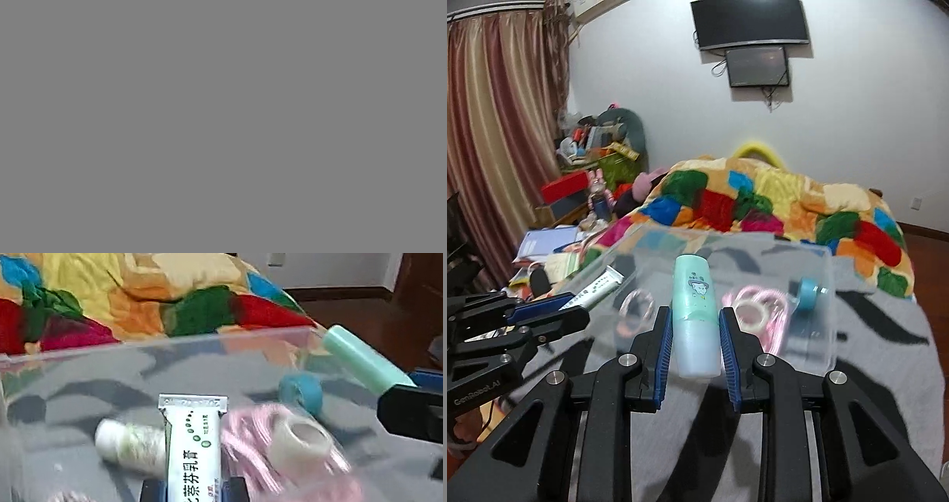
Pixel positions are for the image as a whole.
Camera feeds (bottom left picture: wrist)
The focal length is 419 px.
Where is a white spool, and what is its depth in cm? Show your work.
Position in the image: (128, 442)
Edges: (126, 470), (134, 423)
Apparent size = √((134 - 126)² + (470 - 423)²) = 48 px
Actual size ≈ 3.1 cm
Depth = focal length · actual size / apparent size = 419 · 3.1 / 48 = 27.1 cm
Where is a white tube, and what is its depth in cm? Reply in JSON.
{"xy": [189, 442], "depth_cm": 13.0}
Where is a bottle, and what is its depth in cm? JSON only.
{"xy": [364, 354], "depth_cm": 15.5}
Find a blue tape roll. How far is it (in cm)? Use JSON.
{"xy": [299, 390], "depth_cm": 32.6}
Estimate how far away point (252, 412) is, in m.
0.303
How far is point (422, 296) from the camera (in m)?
2.135
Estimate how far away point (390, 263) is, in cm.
233.7
